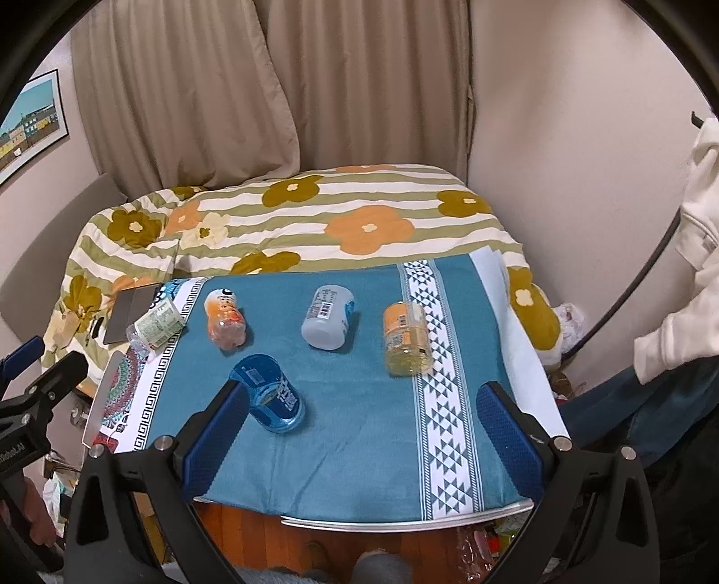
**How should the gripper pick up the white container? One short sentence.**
Grip it gently around the sides so the thin-looking wall doesn't get crushed.

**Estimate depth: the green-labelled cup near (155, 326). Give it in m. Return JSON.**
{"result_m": 0.408}

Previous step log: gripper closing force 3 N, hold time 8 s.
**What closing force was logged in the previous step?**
3 N

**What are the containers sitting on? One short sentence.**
They're on a table covered with a blue cloth that has white patterned bands.

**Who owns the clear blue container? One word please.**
Unknown

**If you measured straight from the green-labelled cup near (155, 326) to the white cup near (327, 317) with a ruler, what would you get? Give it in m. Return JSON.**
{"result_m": 0.333}

